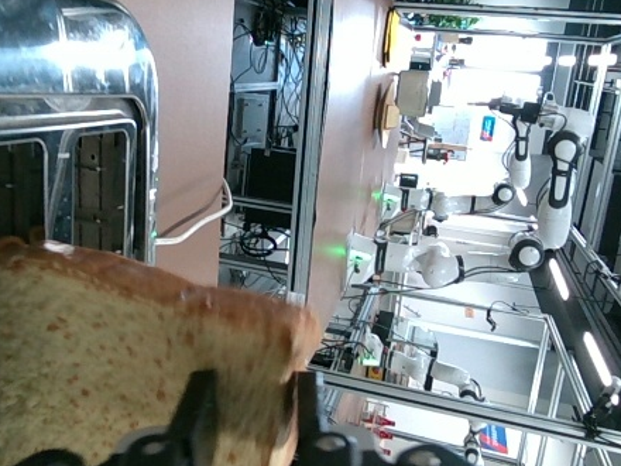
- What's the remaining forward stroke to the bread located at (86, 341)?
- 0.7 cm.
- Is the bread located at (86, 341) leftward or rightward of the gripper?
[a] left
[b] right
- [a]
